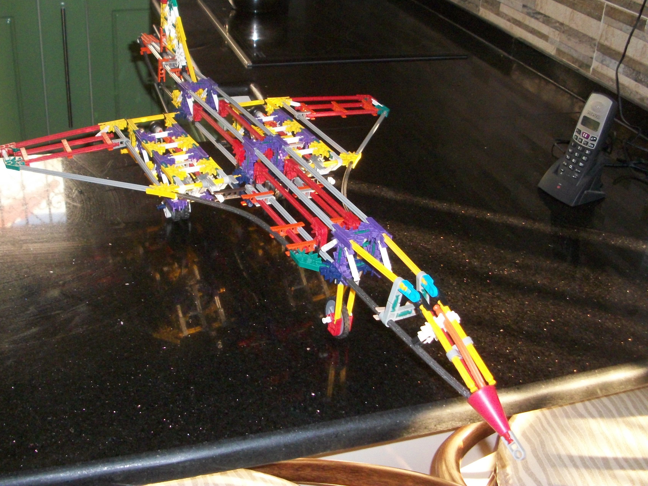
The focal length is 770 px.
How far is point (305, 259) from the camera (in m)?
0.734
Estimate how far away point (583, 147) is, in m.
1.057
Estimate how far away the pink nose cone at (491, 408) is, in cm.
57.8
